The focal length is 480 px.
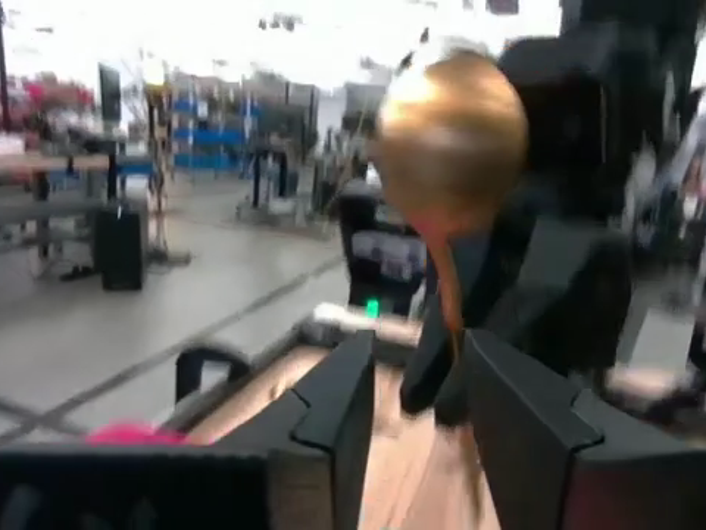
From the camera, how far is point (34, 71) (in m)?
3.99

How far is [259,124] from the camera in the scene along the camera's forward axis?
5683 mm

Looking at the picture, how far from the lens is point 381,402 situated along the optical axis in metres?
0.61

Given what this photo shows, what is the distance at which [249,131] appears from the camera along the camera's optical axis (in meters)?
5.71

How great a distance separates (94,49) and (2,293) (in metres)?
2.61

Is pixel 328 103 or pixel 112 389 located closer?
pixel 112 389

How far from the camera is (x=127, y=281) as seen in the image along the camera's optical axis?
3.43 meters

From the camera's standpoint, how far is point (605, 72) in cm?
15.1

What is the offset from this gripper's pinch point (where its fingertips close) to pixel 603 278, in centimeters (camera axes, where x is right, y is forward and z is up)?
(6.5, 4.2, 1.5)

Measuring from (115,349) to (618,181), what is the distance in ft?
9.07

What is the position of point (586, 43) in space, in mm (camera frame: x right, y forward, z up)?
(82, 162, 78)

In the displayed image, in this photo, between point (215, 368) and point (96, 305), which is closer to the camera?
point (215, 368)

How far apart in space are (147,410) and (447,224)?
2.21m

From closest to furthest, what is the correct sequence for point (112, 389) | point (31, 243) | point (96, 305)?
point (112, 389), point (96, 305), point (31, 243)

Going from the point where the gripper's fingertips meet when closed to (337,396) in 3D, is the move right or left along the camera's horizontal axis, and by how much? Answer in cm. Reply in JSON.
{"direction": "left", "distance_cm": 1.9}

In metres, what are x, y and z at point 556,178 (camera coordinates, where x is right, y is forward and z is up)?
(0.081, 0.185, 0.034)

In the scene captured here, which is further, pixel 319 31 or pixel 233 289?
pixel 319 31

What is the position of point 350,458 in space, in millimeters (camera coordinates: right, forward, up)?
(0, 71, -29)

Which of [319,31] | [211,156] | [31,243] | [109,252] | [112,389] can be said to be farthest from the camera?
[211,156]

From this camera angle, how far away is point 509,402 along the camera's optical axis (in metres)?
0.08

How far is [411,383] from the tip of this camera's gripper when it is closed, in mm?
30

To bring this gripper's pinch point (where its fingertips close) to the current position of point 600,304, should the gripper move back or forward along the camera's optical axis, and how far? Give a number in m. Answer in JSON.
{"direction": "forward", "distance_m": 0.044}

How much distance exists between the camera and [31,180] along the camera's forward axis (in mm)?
3790

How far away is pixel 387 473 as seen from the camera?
0.47 meters

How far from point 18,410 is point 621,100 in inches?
94.42

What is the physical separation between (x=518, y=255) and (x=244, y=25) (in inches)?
232.00

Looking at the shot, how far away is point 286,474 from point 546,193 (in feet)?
0.56
